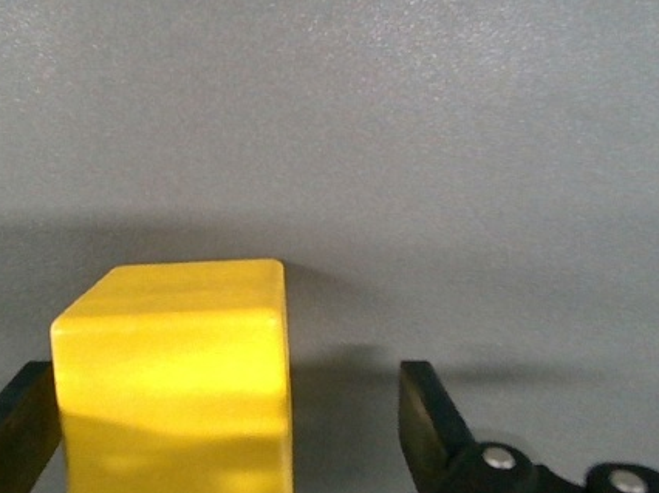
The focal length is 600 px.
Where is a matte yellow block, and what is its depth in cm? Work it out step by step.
Pixel: (170, 363)
Opposite edges: (59, 404), (289, 392)
Apparent size = √((289 − 59)² + (404 − 392)²) = 230 px
True size ≈ 4.6 cm
Depth = focal length × true size ÷ apparent size = 600 × 4.6 ÷ 230 = 12.0 cm
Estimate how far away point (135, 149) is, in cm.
16.9
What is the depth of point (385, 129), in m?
0.167
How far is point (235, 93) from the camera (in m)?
0.167
